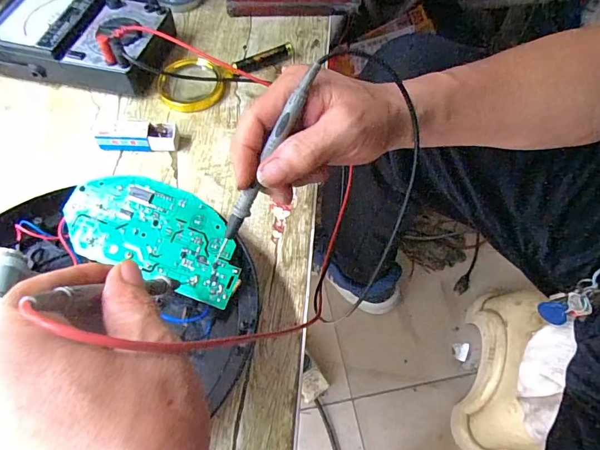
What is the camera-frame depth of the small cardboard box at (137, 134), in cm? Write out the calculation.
Edges: (94, 134), (179, 137)
Physical span parallel to the image plane: about 8.1 cm
Apparent span = sqrt((179 - 94)^2 + (137 - 134)^2) = 85 px
Focal length: about 400 px
Distance from the camera = focal length * physical span / apparent span = 400 * 8.1 / 85 = 38.1 cm
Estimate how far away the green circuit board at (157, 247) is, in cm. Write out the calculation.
Edges: (64, 204), (241, 272)
Physical span parallel to the image plane: about 14.4 cm
Apparent span = sqrt((241 - 64)^2 + (272 - 204)^2) = 190 px
Distance from the camera = focal length * physical span / apparent span = 400 * 14.4 / 190 = 30.3 cm
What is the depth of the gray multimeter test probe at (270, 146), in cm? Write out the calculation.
Edges: (317, 61), (215, 261)
Physical span parallel to the image plane: about 14.8 cm
Apparent span = sqrt((317 - 215)^2 + (261 - 61)^2) = 225 px
Distance from the camera = focal length * physical span / apparent span = 400 * 14.8 / 225 = 26.3 cm
